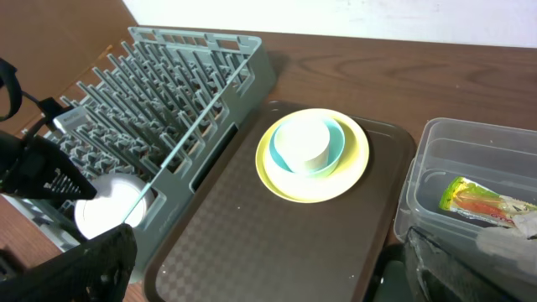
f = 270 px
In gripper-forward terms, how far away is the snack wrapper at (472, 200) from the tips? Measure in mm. 207
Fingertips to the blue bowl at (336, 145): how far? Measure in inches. 13.0
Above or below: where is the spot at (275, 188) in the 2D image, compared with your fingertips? Above
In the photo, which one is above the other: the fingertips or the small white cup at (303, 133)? The small white cup at (303, 133)
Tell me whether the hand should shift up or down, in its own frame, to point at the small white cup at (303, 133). down
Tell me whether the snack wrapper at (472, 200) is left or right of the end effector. right
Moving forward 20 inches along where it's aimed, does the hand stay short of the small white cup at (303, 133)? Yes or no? No
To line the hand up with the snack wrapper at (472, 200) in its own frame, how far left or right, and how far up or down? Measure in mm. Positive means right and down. 254, 125
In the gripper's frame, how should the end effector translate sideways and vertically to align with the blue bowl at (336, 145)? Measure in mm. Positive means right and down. 103, 91
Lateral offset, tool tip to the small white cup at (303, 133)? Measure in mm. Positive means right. 50
